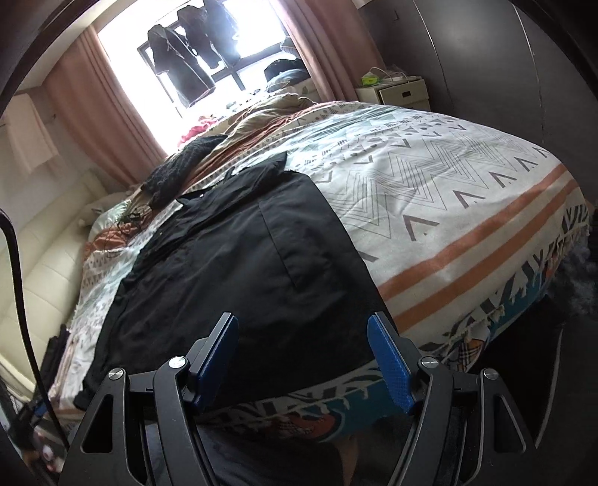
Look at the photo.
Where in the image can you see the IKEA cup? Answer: no IKEA cup in this image
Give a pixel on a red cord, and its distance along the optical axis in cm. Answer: can't see any red cord
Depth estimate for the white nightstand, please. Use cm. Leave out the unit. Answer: 112.6
